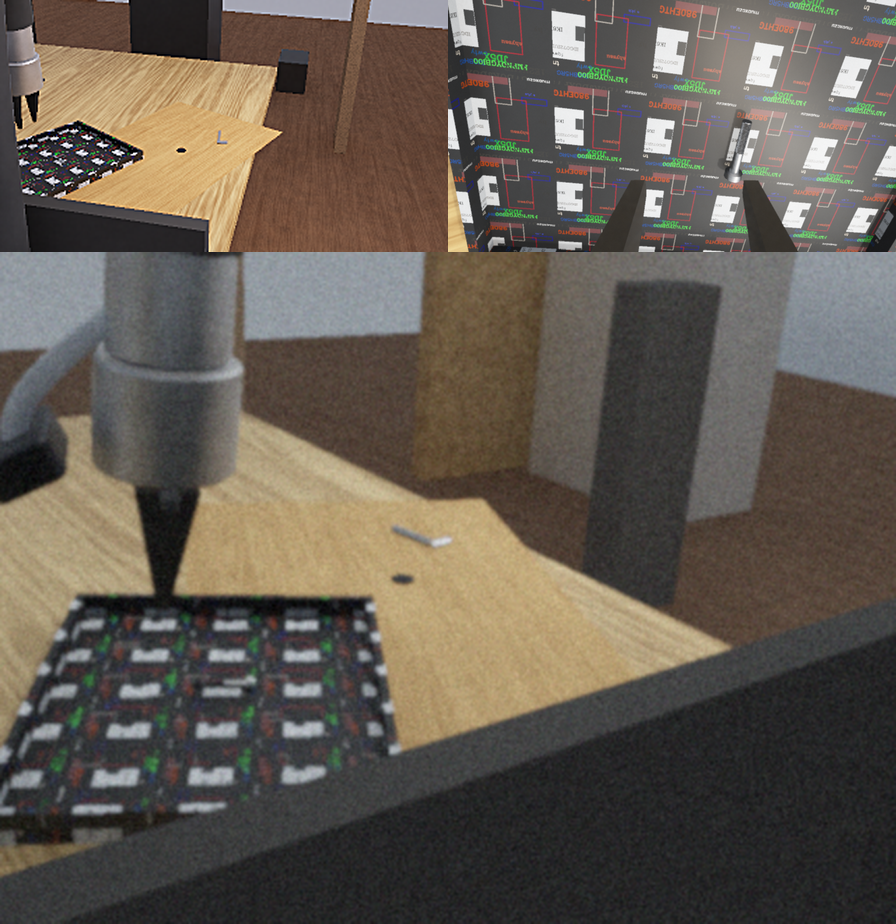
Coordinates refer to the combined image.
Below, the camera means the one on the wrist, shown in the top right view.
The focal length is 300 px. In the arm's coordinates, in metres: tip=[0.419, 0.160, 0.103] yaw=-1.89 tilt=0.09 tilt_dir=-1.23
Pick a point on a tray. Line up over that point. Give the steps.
Tray: pixel (679, 103)
Where the gripper would land: (683, 90)
Error right in the picture ≈ -0.003 m
Error up in the picture ≈ -0.008 m
Picture right, in the arm's axes = (cos(yaw), sin(yaw)) = (cos(-1.89), sin(-1.89)) = (-0.314, -0.949)
Picture up, in the arm's axes = (-sin(yaw), cos(yaw)) = (0.949, -0.314)
Move = error right × picture right + error up × picture up = -0.003 × (-0.314, -0.949) + (-0.008) × (0.949, -0.314) = (-0.007, 0.005) m
New position = tip + move = (0.419, 0.160) + (-0.007, 0.005) = (0.412, 0.165) m
Distance to move = √((-0.007)² + 0.005²) = 0.009 m
Lined up before the move (within 0.02 m)? 0.009 < 0.02, so yes
